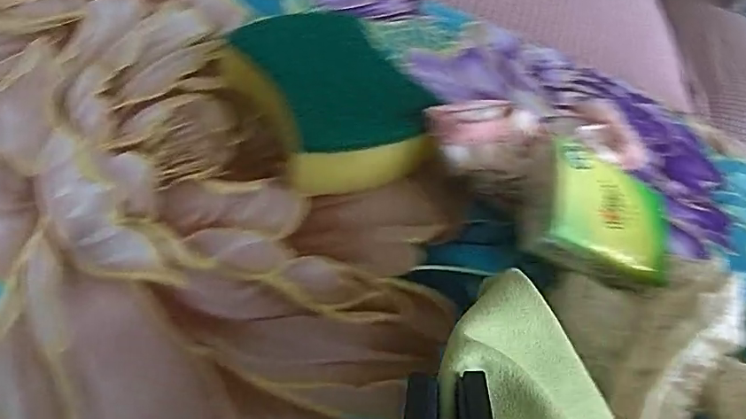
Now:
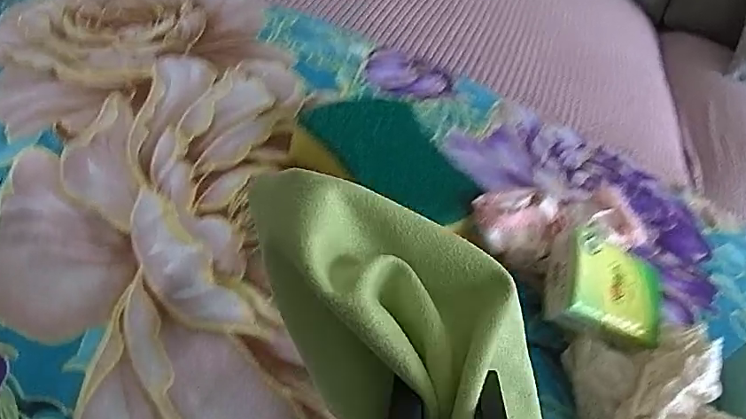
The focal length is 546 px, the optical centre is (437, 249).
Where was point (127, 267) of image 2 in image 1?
[30, 215]
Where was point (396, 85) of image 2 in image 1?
[352, 7]
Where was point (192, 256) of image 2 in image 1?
[100, 196]
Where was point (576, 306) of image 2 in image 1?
[560, 231]
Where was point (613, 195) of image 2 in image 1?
[603, 109]
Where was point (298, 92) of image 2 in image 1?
[239, 19]
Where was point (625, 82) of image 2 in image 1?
[617, 8]
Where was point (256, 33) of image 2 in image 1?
out of view
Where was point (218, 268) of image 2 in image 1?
[129, 209]
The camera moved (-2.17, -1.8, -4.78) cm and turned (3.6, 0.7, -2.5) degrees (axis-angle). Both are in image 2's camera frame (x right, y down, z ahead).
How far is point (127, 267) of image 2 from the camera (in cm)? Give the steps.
Same point in image 1: (30, 215)
Lens distortion: too large to triangulate
Depth: about 21.7 cm
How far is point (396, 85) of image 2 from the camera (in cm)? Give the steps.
Same point in image 1: (352, 7)
Lens distortion: too large to triangulate
Depth: about 36.8 cm
